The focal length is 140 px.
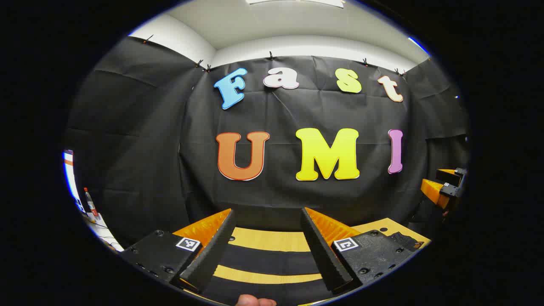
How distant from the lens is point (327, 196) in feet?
2.052

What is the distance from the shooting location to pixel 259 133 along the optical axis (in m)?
0.730

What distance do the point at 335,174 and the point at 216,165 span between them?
2.179 ft

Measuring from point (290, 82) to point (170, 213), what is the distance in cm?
120.1

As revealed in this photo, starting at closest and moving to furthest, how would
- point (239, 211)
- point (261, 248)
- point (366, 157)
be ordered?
point (261, 248)
point (366, 157)
point (239, 211)

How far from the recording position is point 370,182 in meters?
0.595

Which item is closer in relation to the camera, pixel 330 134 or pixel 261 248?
pixel 261 248

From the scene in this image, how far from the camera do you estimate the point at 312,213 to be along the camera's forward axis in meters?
0.129

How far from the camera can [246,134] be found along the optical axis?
745mm

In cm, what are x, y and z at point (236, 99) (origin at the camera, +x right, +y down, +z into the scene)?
(-22.0, -41.5, 78.1)

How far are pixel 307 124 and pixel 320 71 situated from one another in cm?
45.6

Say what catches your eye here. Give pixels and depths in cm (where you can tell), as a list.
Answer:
- wooden bench (272,240): 55.3 cm
- black cloth wall (297,195): 65.4 cm
- small bottle (90,203)
- white ceiling (297,25)

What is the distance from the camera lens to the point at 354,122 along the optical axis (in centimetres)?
63.4

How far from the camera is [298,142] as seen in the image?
0.682 metres

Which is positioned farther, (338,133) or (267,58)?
(267,58)

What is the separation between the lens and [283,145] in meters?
0.698

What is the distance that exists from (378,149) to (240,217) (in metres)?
0.914

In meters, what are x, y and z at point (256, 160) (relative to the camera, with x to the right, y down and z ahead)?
(-0.077, 0.022, 0.718)
